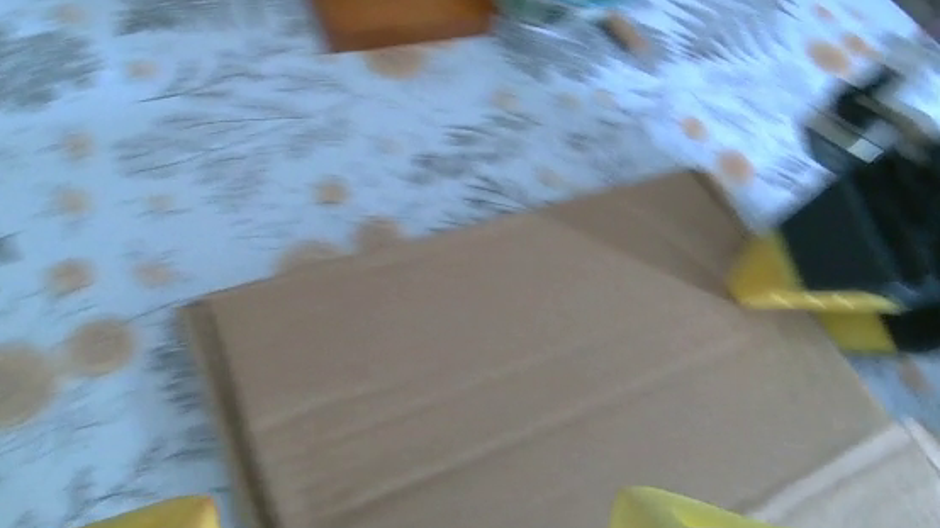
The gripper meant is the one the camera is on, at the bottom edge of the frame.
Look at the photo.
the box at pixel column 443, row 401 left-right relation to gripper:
Right.
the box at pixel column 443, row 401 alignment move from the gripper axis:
Right 15 mm, then down 97 mm.
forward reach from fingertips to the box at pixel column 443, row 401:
163 mm.
